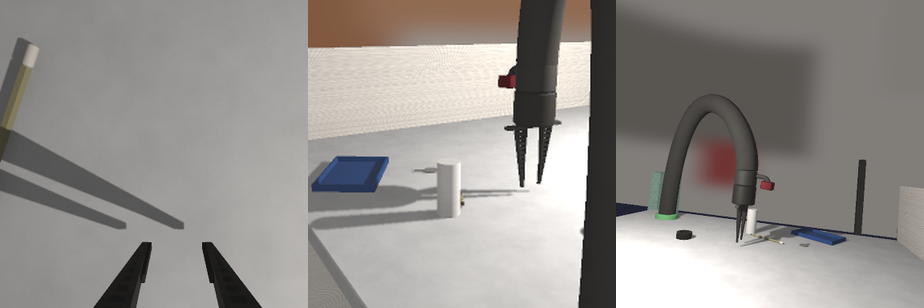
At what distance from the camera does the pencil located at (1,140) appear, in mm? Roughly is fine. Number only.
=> 178
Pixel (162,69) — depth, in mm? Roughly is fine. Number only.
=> 173
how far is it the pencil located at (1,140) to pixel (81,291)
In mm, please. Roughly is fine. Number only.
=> 113
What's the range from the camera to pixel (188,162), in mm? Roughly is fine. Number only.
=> 177
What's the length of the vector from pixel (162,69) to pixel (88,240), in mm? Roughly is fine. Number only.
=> 123
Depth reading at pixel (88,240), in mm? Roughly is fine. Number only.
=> 187
